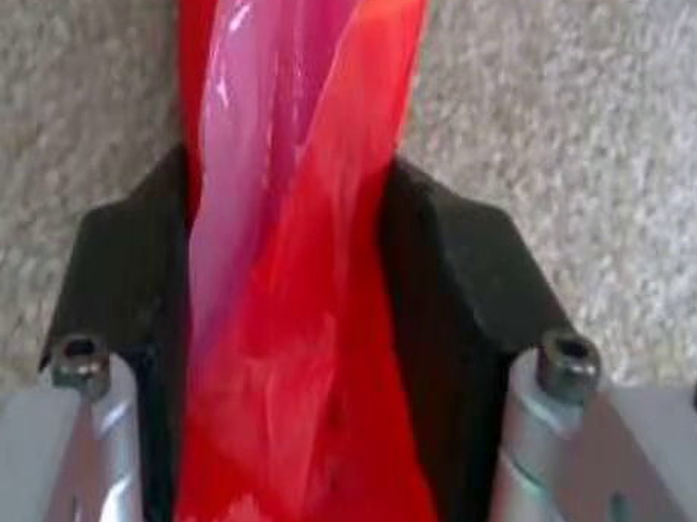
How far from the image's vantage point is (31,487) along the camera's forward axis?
2.48 inches

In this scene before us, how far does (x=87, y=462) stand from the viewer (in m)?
0.073

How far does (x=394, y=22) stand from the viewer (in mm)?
126

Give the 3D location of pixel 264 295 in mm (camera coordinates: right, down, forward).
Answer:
(-14, 4, 120)

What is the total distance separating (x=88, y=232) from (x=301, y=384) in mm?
41

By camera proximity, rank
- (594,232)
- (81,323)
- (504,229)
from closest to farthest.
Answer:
(81,323) < (504,229) < (594,232)

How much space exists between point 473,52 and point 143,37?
0.075m

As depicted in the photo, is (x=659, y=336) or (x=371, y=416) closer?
(x=371, y=416)

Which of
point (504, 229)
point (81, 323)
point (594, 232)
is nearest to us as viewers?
point (81, 323)

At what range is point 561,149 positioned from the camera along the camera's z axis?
182 mm

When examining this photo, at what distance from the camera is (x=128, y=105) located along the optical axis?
0.416 ft

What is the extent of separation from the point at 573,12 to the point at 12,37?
0.130 m

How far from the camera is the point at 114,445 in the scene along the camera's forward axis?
78mm

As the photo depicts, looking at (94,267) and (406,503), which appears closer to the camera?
(94,267)

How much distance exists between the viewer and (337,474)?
0.125 m

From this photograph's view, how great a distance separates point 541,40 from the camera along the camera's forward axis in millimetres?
180

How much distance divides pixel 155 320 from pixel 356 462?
4.9 centimetres

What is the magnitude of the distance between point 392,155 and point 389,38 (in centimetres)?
1.5

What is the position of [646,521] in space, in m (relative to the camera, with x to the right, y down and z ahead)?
(0.026, 0.018, 0.074)

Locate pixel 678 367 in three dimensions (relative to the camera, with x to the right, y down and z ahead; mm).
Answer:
(79, 19, 199)

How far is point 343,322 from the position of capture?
0.414ft

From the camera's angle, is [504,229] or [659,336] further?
[659,336]

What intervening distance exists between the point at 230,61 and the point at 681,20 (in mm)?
141
